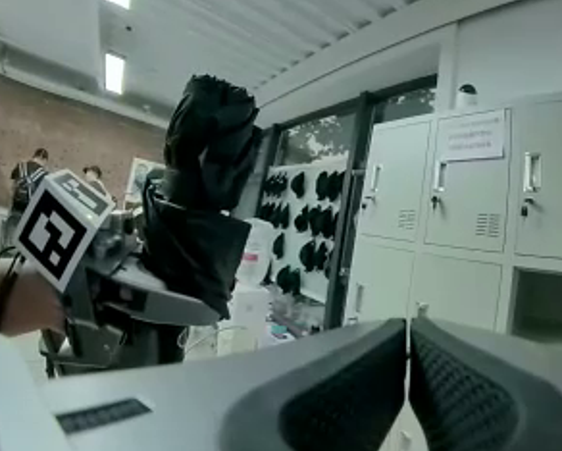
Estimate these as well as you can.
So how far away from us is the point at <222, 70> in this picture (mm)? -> 3184 mm
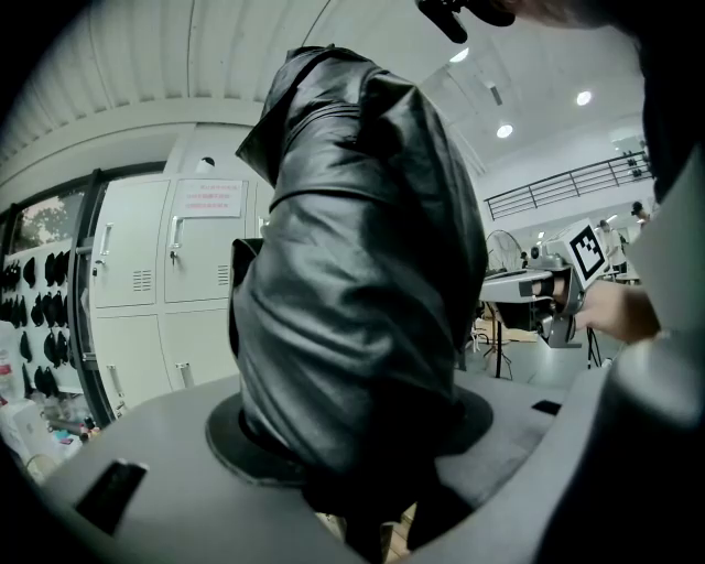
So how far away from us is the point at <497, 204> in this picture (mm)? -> 3928 mm
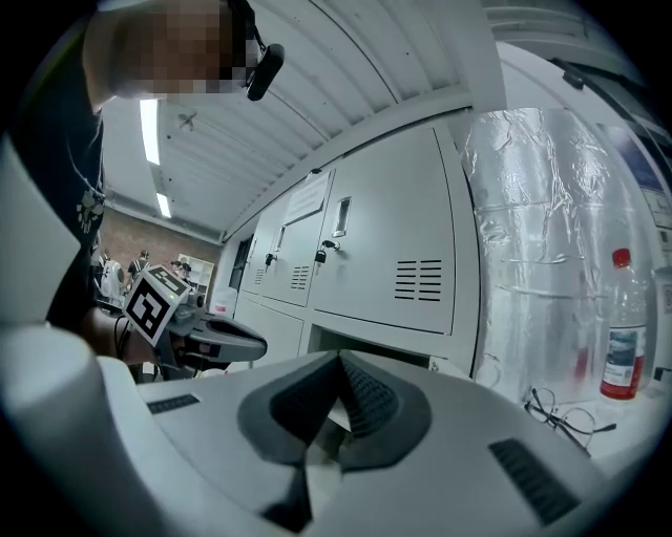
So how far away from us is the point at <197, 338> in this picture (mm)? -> 144 mm
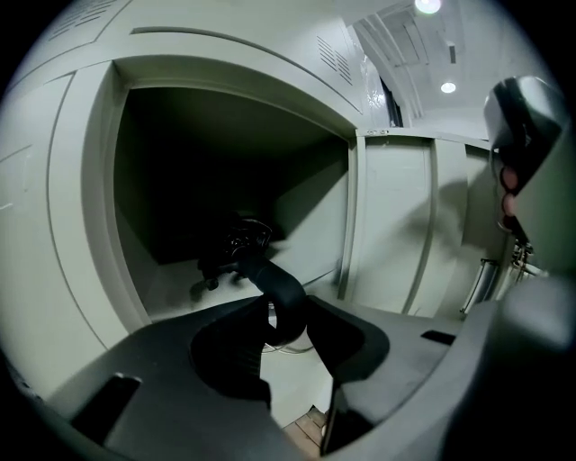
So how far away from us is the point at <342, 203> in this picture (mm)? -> 236 mm
